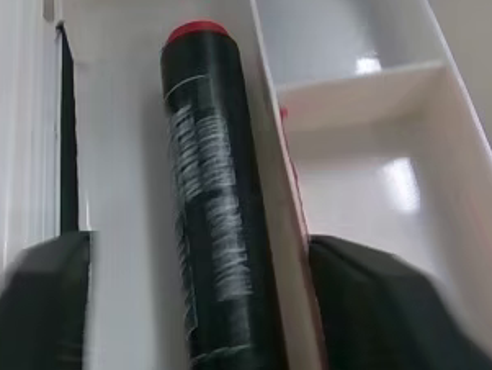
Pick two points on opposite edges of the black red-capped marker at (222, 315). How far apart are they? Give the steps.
Actual size ≈ 1.7 cm
Endpoints: (185, 320), (278, 309)
Size in the image = √((278 - 185)² + (320 - 309)²) = 94 px
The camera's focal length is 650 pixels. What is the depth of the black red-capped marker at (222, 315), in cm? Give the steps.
Distance from the camera = focal length × actual size / size in the image = 650 × 1.7 / 94 = 11.8 cm
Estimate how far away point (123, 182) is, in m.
0.141
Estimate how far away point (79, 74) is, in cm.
15.4
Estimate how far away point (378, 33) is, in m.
0.149
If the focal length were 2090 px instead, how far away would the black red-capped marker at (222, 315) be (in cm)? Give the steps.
Distance from the camera = focal length × actual size / size in the image = 2090 × 1.7 / 94 = 37.8 cm
